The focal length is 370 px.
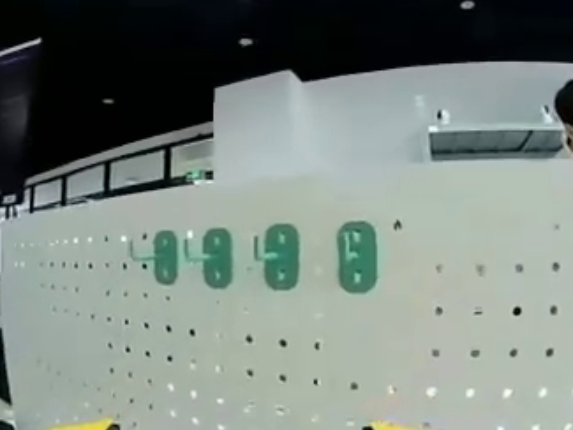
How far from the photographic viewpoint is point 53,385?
0.348 m

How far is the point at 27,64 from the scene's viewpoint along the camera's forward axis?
1.879ft

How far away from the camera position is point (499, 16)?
2013 millimetres

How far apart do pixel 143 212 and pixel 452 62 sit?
297.2 centimetres

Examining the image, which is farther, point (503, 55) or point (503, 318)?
point (503, 55)

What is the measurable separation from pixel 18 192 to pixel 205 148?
3.380 m

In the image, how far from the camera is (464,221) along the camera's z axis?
0.209m

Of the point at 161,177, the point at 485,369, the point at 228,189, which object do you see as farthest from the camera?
the point at 161,177

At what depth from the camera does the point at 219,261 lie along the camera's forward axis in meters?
0.270

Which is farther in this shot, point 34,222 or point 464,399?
point 34,222

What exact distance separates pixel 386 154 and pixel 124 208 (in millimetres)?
2579

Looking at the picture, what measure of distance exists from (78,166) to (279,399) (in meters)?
5.397

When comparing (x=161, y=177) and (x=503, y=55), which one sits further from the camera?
(x=161, y=177)

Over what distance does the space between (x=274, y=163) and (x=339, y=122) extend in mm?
610

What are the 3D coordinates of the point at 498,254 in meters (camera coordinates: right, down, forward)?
(0.129, 0.020, 0.199)

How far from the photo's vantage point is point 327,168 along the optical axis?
2858 mm

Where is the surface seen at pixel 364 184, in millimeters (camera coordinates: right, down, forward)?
(50, -20, 236)

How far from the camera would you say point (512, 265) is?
0.195 m

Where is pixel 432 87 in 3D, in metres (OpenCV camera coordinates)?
(1.129, -0.981, 2.582)

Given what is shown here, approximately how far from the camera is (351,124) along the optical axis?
9.267 ft

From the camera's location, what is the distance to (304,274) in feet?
0.802

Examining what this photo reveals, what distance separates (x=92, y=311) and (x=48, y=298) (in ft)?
0.292

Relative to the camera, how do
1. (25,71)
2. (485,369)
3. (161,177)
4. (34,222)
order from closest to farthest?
(485,369) < (34,222) < (25,71) < (161,177)
